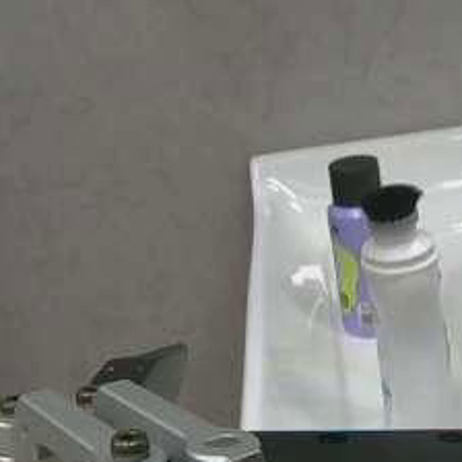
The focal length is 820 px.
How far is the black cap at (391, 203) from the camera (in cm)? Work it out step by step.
True size: about 2.7 cm
Opposite edges: (364, 203), (417, 203)
Size in pixels = 417 - 364 = 53 px
Depth = focal length * true size / size in pixels = 820 * 2.7 / 53 = 41.8 cm
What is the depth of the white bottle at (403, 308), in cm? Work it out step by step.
True size: about 3.3 cm
Opposite edges: (377, 312), (440, 303)
Size in pixels = sqrt((440 - 377)^2 + (312 - 303)^2) = 64 px
Depth = focal length * true size / size in pixels = 820 * 3.3 / 64 = 42.3 cm
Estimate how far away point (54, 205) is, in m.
0.760
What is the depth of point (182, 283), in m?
0.795
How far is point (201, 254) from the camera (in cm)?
78.7
